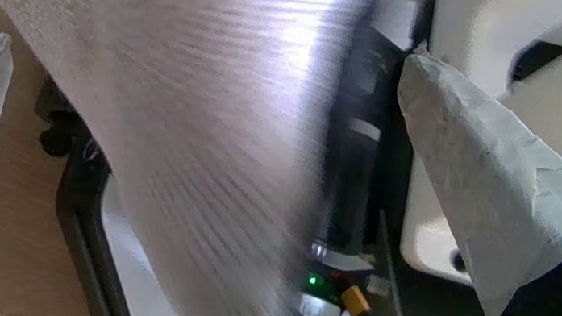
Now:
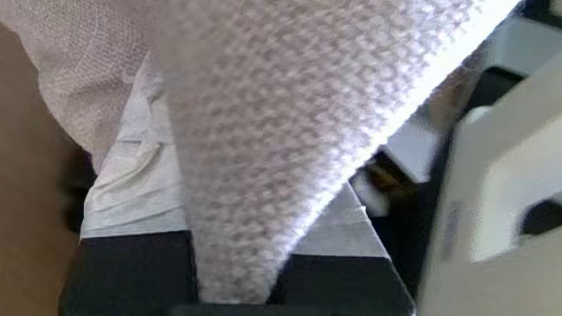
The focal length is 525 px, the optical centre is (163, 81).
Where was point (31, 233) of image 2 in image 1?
[19, 164]
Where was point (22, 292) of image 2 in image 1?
[21, 222]
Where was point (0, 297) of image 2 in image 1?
out of view
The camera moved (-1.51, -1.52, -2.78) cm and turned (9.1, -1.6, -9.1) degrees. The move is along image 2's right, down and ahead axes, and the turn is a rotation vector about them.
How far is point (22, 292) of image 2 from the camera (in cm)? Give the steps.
Match in image 1: (21, 222)
Lens distortion: small
Corrected for the turn = (21, 222) rotated by (-9.1, 1.6, 9.1) degrees = (1, 289)
Shift in x = 1 - 22 = -21 px
Pixels from centre = 1 - 163 = -162 px
Depth = (focal length * move right - pixels from centre * move ahead) / shift = (525 * (-1.51) - (-162) * (-2.78)) / (-21) = (-792.75 - 450.36) / (-21) = -1243.11 / (-21) = 59.2 cm
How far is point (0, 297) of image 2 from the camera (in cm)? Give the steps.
Match in image 1: out of view, so can't triangulate
Depth ~ 56.6 cm
